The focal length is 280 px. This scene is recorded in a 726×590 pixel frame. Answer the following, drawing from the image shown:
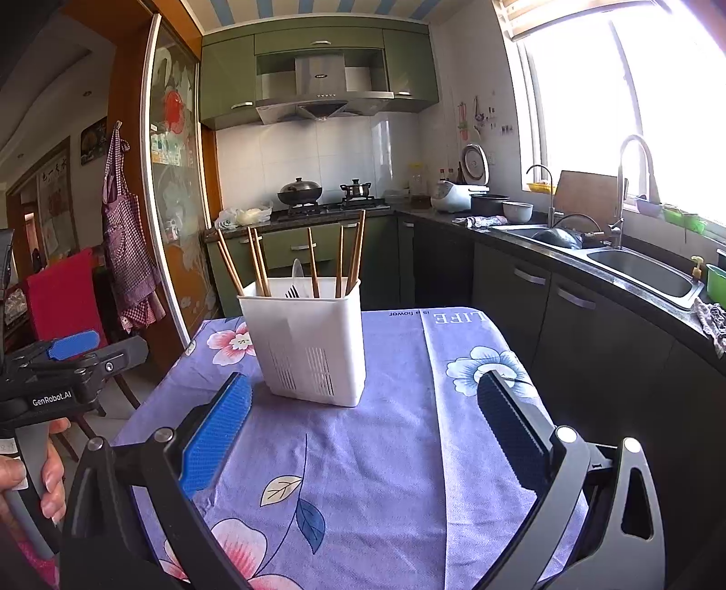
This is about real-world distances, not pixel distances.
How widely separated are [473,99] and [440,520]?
206.7 cm

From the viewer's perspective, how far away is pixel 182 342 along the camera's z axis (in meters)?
1.174

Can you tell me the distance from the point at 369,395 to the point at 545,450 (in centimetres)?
31.8

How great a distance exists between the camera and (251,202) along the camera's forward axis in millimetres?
2035

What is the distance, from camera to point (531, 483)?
61 millimetres

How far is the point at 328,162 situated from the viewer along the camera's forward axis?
2067 millimetres

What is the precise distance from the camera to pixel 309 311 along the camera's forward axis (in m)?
0.288

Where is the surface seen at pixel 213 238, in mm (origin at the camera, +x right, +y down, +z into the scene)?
(-930, -381, 1557)

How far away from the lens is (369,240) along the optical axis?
178.9 centimetres

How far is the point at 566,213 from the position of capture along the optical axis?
94.4 centimetres

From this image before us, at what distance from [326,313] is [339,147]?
2.156 metres

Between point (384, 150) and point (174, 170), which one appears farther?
point (384, 150)

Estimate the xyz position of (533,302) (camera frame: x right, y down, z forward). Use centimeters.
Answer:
(50.9, 1.0, 71.4)

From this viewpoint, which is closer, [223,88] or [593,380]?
[593,380]

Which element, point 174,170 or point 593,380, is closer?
point 593,380

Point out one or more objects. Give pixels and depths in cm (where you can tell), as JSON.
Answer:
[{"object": "dark fork", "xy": [293, 291]}, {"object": "dark cabinets", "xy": [567, 318], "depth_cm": 57.8}]

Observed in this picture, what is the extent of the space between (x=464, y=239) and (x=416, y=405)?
87.4 centimetres

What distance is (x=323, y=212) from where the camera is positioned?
1.826 m
